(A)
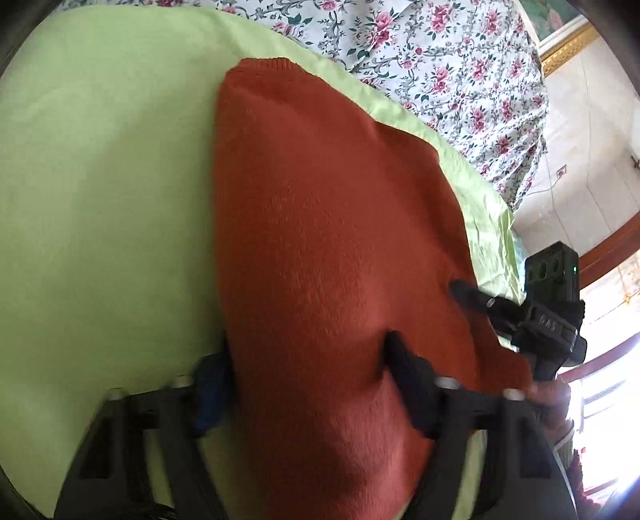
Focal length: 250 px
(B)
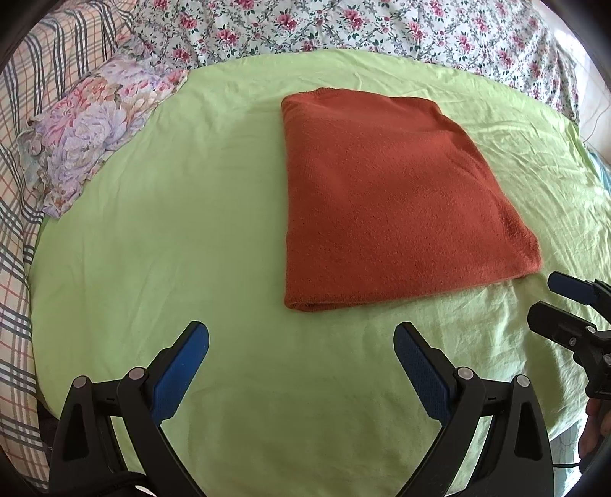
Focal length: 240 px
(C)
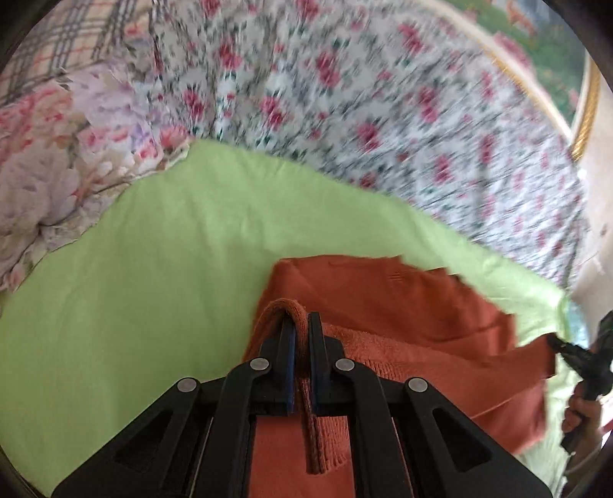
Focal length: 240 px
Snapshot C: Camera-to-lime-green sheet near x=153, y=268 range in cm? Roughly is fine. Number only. 21
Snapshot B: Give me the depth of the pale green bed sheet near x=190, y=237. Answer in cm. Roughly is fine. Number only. 22
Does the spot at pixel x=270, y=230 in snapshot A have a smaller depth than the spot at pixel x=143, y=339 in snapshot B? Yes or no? Yes
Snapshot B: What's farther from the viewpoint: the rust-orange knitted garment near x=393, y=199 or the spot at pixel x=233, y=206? spot at pixel x=233, y=206
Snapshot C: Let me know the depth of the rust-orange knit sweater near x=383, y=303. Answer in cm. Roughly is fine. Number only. 25
